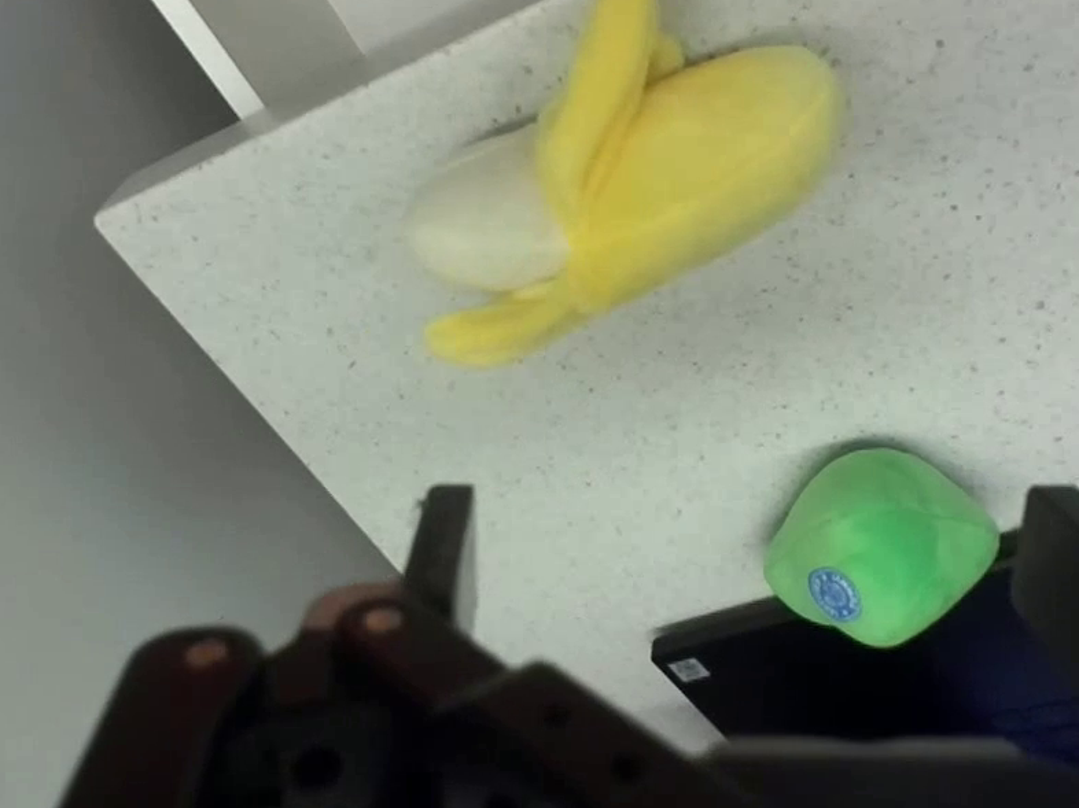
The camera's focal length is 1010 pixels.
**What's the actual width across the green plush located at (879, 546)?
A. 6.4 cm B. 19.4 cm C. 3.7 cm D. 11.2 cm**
A

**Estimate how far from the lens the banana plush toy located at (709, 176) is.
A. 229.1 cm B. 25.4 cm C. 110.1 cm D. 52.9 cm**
B

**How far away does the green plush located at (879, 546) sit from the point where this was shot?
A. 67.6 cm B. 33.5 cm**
B

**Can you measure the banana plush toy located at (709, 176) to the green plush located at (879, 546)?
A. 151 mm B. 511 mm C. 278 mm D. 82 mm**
A

